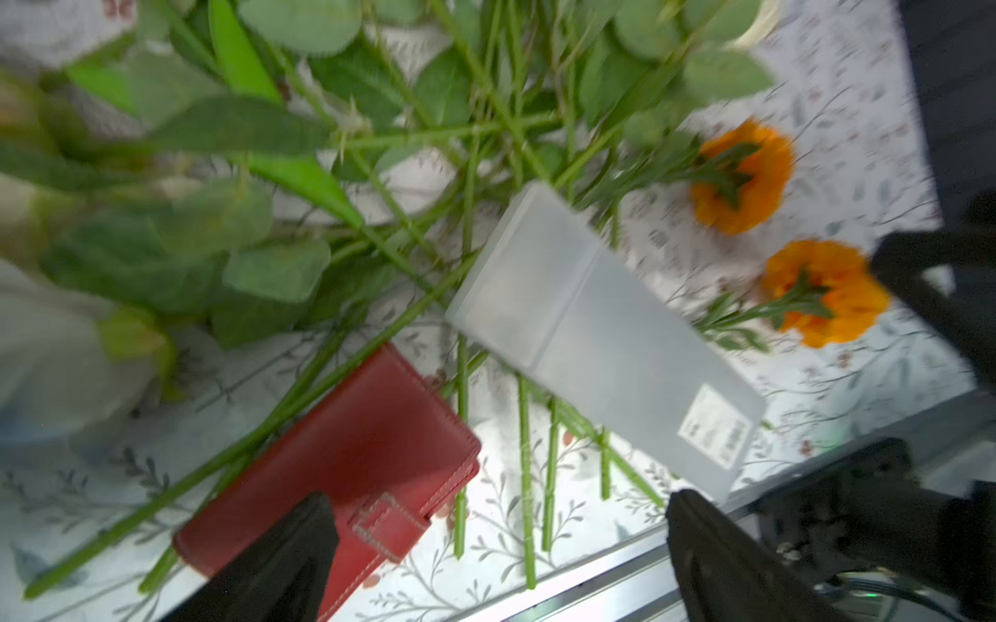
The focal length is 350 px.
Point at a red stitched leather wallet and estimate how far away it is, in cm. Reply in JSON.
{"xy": [349, 464], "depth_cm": 15.3}
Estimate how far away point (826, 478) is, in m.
0.280
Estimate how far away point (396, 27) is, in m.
0.208
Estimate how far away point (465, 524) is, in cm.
18.7
